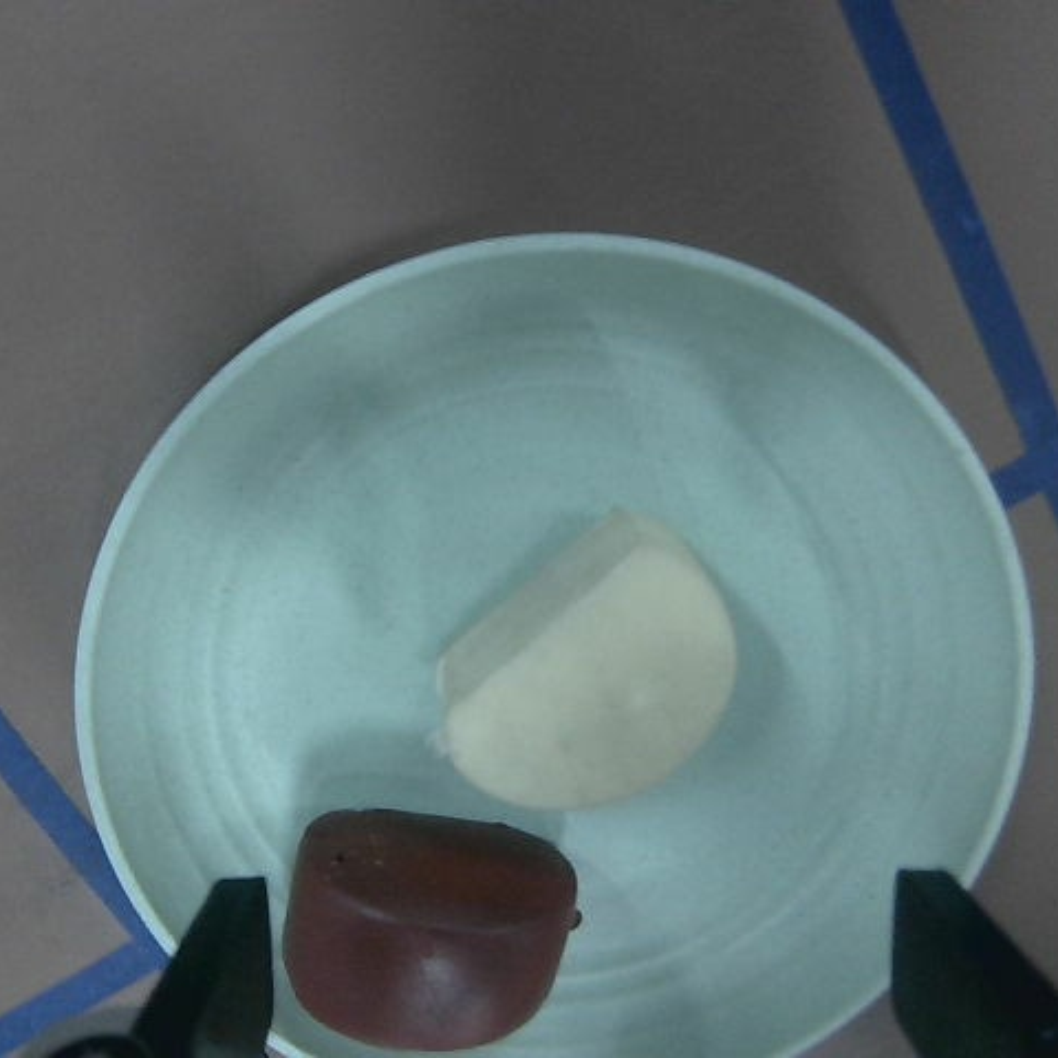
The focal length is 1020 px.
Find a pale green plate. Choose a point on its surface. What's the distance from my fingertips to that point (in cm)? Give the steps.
Where the fingertips would meet: pixel (574, 898), depth ≈ 16.0 cm
Pale green plate: pixel (384, 463), depth ≈ 21.8 cm
Ahead = object depth − fingertip depth = 21.8 − 16.0 = 5.8 cm
Right of the fingertips ≈ -3.6 cm
Down from the fingertips ≈ -7.2 cm
Distance = √(ahead² + right² + down²) = √(5.8² + (-3.6)² + (-7.2)²) = 9.9 cm
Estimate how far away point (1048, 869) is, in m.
0.26
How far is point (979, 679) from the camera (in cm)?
22.1
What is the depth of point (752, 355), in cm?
20.9
